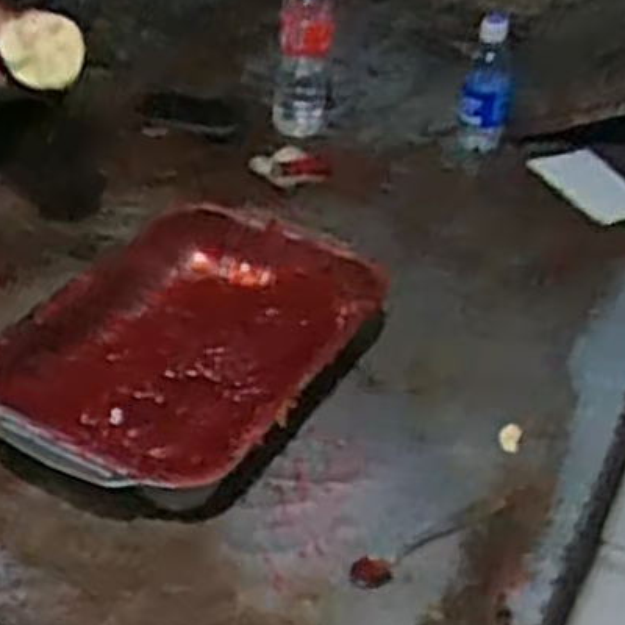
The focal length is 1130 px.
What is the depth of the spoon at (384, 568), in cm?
96.3
